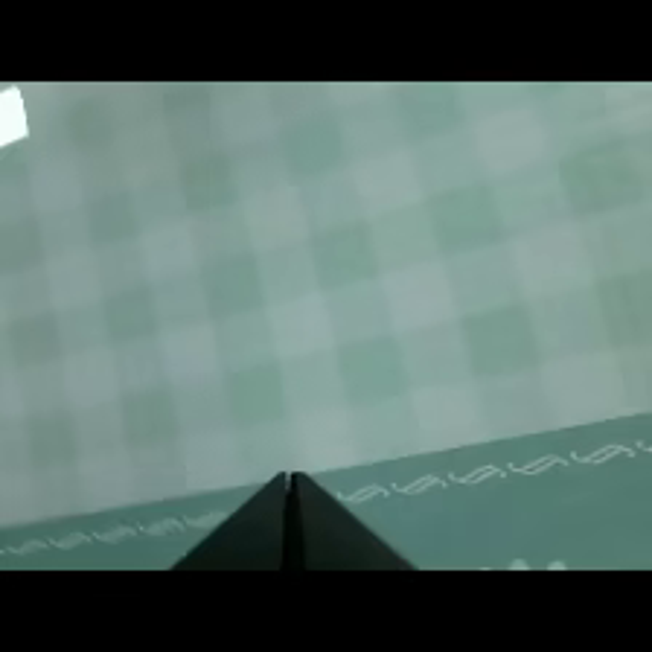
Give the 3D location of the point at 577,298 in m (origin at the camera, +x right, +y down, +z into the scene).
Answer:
(0.179, -0.039, 0.407)

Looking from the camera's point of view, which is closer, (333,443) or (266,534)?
(266,534)

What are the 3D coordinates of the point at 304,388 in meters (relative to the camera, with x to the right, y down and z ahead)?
(0.014, 0.018, 0.453)

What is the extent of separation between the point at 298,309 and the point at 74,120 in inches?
9.58

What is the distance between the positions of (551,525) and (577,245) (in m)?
0.170

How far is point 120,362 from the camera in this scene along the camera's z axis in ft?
1.628

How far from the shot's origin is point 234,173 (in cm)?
48.4

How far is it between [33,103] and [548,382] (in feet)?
1.461

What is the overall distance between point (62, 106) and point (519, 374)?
0.402 meters

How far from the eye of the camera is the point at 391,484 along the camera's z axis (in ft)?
1.414

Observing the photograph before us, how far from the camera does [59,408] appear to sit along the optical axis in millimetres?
507

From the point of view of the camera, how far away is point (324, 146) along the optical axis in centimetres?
46.5

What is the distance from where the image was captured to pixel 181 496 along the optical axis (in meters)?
0.473

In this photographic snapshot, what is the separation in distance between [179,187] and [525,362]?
27.5cm

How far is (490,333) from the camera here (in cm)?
42.1

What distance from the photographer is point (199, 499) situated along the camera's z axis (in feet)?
1.538

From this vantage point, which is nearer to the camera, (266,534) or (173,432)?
(266,534)

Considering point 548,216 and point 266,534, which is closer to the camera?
point 266,534

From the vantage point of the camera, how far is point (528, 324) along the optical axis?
415 millimetres

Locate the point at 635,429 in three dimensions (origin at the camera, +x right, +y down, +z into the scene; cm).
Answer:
(20.5, 3.9, 38.9)

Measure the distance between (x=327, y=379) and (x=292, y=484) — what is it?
0.266 m
